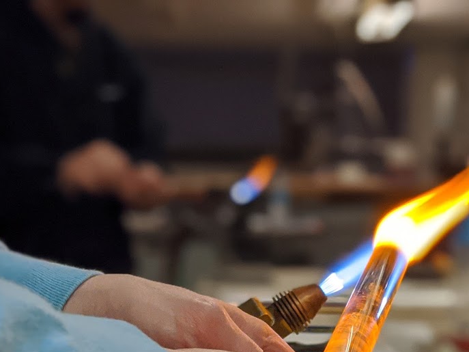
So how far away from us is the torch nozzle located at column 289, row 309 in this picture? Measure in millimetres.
533mm
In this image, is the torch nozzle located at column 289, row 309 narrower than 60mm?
yes
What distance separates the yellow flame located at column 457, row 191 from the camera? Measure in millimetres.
605mm
